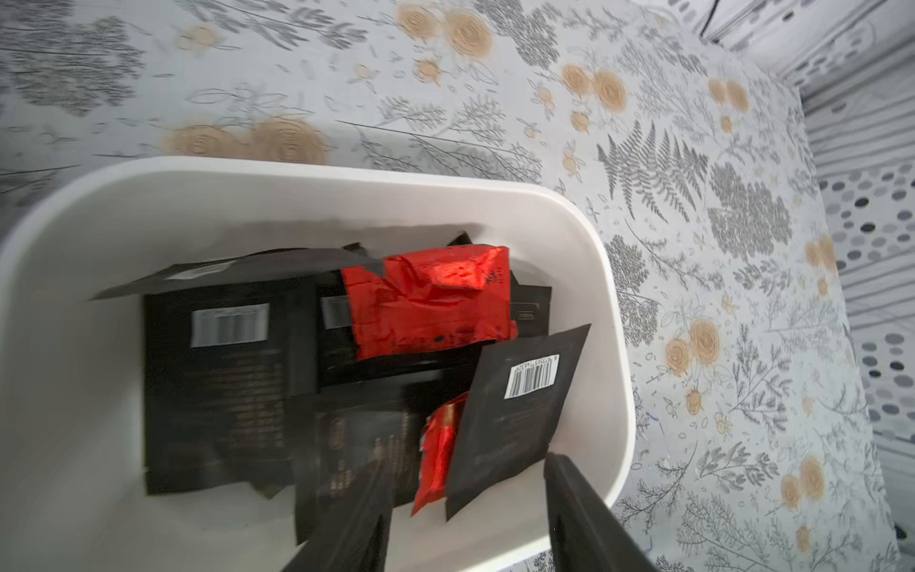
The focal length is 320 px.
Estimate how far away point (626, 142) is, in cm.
30.1
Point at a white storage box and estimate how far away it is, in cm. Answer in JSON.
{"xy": [144, 215], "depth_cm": 12.2}
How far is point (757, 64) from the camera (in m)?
0.418
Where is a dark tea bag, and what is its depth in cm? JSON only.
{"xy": [525, 368], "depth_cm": 14.9}
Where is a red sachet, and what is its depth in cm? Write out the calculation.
Location: (440, 301)
Edge pixels: (351, 312), (510, 288)
Size in the image = sqrt((510 - 351)^2 + (312 - 288)^2) = 161 px
Physical size ≈ 8.0 cm
Distance = focal length * physical size / size in the image = 320 * 8.0 / 161 = 15.9 cm
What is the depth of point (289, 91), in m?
0.197
